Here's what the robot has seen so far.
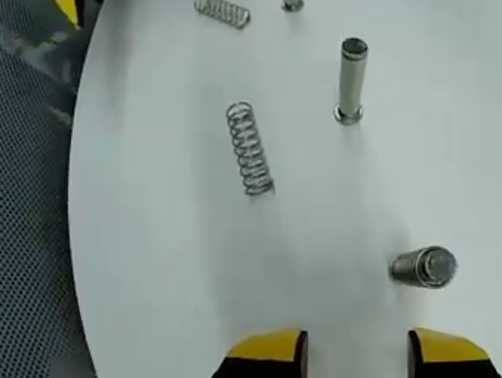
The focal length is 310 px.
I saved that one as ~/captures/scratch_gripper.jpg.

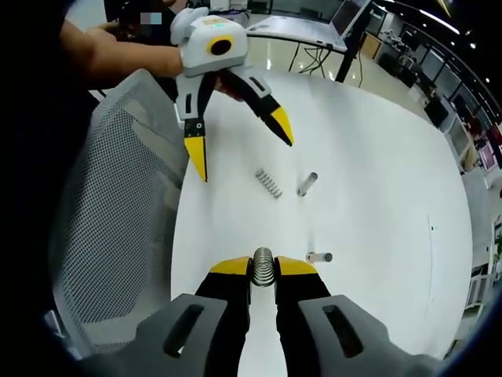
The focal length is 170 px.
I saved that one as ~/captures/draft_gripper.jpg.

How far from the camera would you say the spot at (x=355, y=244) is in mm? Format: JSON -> {"value_mm": 231}
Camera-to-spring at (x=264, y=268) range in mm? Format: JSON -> {"value_mm": 107}
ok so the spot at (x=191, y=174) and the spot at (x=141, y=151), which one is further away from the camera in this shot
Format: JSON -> {"value": "spot at (x=191, y=174)"}
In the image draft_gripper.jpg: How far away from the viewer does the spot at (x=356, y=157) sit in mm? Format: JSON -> {"value_mm": 303}
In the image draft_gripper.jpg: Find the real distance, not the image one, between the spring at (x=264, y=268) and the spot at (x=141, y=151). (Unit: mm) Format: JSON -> {"value_mm": 236}
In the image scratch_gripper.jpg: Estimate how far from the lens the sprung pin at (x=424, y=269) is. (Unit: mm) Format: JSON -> {"value_mm": 96}
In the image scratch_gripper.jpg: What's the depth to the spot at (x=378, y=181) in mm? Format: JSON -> {"value_mm": 157}
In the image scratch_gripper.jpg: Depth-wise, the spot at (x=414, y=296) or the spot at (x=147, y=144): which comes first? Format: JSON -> {"value": "spot at (x=414, y=296)"}
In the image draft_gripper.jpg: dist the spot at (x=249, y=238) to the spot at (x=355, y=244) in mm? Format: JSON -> {"value_mm": 177}
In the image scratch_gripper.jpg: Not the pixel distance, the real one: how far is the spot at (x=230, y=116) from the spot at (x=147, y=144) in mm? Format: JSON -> {"value_mm": 60}
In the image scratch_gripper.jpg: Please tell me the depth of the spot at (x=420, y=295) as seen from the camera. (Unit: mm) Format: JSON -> {"value_mm": 135}
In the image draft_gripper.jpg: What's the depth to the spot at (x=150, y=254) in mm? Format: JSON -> {"value_mm": 205}
